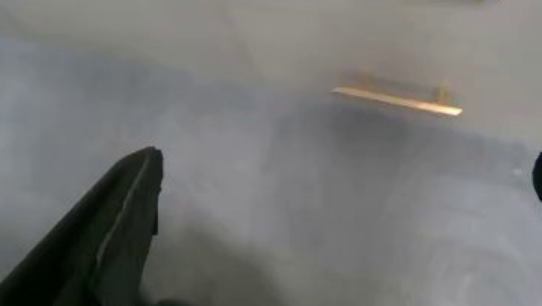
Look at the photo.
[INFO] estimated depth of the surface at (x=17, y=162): 89.2 cm
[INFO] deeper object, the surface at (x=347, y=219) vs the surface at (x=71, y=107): The surface at (x=71, y=107)
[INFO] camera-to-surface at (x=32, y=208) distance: 86.2 cm
